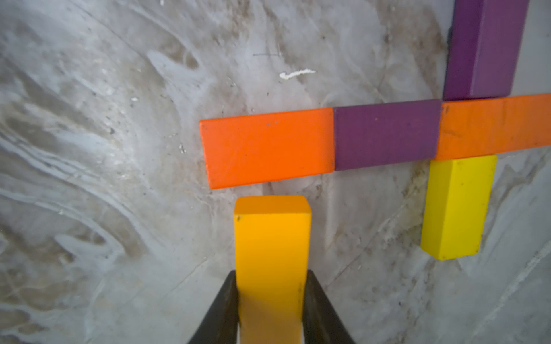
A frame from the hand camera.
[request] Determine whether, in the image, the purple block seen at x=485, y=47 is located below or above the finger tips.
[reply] Above.
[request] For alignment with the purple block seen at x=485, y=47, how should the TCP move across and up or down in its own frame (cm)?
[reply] Right 10.4 cm / up 9.6 cm.
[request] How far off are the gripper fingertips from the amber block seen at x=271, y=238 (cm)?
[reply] 3.4 cm.
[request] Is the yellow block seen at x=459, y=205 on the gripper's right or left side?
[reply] Right.
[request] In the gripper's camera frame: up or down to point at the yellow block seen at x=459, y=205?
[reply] Up.
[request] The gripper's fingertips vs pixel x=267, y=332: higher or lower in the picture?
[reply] Higher.
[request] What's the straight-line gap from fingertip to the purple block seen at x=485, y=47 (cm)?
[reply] 14.9 cm.
